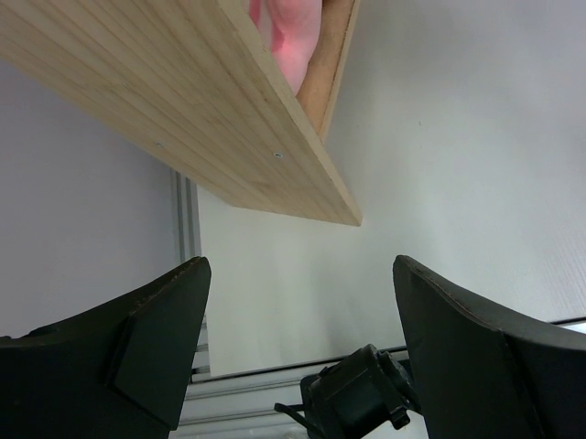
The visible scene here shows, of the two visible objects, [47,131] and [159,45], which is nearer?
[159,45]

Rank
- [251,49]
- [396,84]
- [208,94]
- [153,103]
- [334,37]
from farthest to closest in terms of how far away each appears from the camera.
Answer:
1. [396,84]
2. [334,37]
3. [153,103]
4. [208,94]
5. [251,49]

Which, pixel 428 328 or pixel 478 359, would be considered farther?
pixel 428 328

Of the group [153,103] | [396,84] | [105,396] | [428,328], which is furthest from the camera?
[396,84]

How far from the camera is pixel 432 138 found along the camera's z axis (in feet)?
1.552

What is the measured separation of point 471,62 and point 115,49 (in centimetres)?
46.0

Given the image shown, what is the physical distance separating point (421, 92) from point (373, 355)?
1.201 feet

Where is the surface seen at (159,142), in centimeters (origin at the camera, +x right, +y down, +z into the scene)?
(-13.0, -7.3, 33.6)

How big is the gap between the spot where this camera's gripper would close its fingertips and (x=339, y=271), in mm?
324

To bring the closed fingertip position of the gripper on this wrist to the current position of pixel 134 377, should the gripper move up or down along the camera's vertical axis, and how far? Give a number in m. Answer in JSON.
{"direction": "down", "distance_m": 0.018}

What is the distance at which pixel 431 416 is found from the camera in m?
0.104

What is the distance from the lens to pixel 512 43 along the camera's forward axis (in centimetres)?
47.3

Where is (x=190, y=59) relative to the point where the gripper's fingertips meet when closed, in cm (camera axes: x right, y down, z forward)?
(-5.8, -10.5, 4.2)

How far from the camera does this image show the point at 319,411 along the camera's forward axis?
0.296 meters

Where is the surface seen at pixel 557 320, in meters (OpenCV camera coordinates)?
(0.276, 0.107, 0.377)

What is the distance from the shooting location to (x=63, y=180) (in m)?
0.431

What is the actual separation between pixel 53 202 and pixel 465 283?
489mm

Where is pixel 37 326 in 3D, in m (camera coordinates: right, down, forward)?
(-0.267, 0.109, 0.363)

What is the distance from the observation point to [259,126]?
0.832 ft

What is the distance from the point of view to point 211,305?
51.0 centimetres

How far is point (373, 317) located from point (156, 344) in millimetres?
375

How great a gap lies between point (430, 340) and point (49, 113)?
50.4 cm

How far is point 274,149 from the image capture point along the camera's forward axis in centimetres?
28.7

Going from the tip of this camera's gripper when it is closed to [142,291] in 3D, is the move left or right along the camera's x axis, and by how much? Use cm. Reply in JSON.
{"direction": "left", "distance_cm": 4.6}

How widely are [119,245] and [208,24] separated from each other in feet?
1.345

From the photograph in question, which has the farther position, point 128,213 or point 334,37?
point 128,213

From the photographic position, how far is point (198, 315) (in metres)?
0.133
